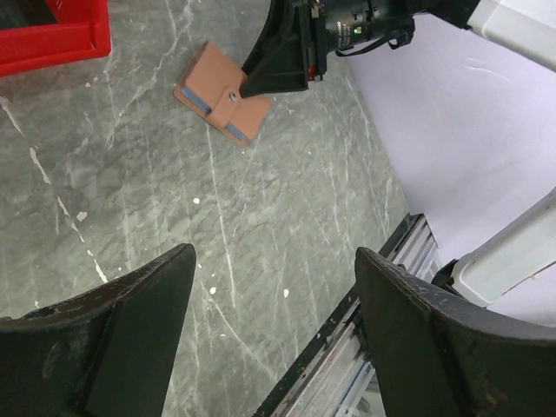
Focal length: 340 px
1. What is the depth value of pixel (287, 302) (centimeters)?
I'd say 42.0 centimeters.
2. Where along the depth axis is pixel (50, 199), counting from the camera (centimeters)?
Looks like 26.6 centimeters.
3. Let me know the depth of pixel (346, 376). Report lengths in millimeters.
Maybe 465 millimeters.
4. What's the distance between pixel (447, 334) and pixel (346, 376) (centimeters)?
44.4 centimeters or so.
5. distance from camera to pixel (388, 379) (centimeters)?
10.7 centimeters.
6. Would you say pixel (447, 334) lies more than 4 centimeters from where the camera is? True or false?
true
